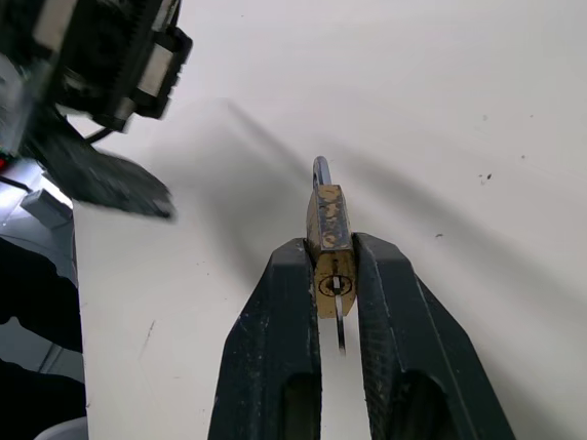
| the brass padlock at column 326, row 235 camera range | 9.4 centimeters. |
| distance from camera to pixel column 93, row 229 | 30.5 centimeters. |
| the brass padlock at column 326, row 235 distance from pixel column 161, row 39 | 10.3 centimeters. |
